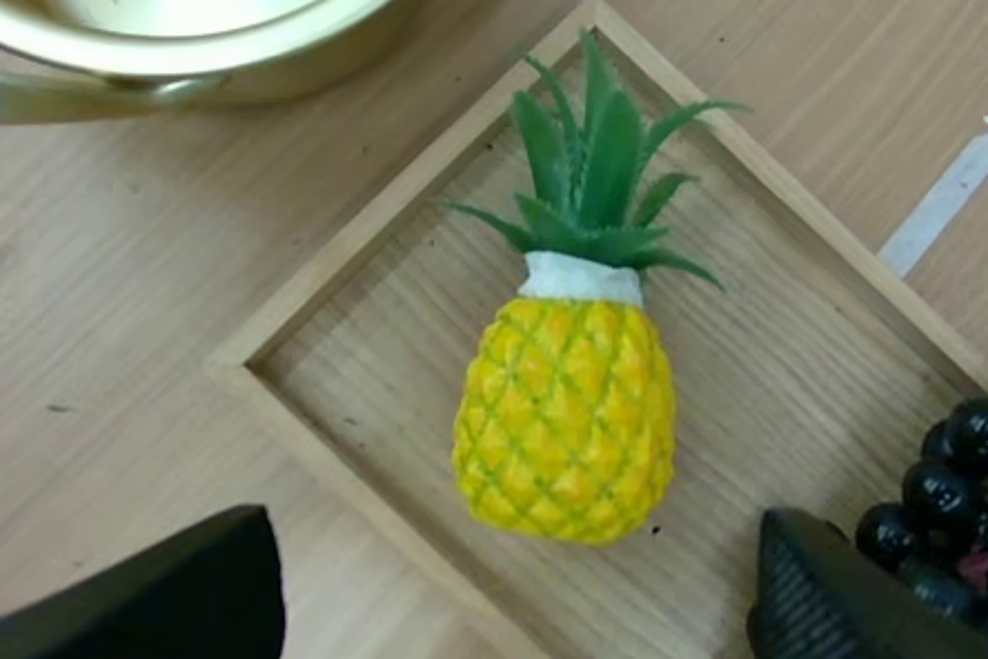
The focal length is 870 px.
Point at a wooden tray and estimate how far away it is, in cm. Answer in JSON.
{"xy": [817, 370], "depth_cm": 27.2}
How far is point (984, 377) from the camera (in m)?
0.26
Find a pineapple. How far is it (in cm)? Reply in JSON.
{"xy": [564, 444], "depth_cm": 20.1}
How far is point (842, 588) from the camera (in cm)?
9.0
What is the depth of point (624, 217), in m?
0.22
